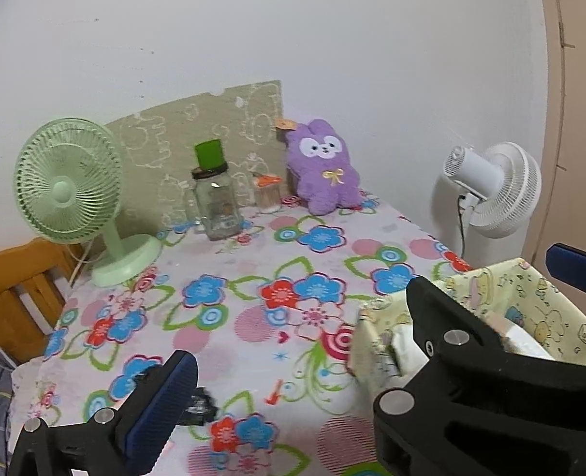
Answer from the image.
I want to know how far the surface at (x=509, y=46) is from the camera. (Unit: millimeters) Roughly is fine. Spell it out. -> six hundred sixty-six millimetres
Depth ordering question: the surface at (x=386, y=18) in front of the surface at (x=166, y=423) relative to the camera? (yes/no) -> no
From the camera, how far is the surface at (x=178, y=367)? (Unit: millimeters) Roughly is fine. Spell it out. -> ninety-three millimetres
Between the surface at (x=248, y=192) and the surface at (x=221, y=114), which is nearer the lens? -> the surface at (x=221, y=114)
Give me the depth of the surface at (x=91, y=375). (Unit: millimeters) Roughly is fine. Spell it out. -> three hundred seven millimetres
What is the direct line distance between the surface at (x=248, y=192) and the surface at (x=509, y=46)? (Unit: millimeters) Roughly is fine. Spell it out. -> one thousand twenty millimetres
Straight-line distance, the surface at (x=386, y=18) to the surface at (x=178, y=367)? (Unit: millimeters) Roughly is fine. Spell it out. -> eight hundred twenty millimetres
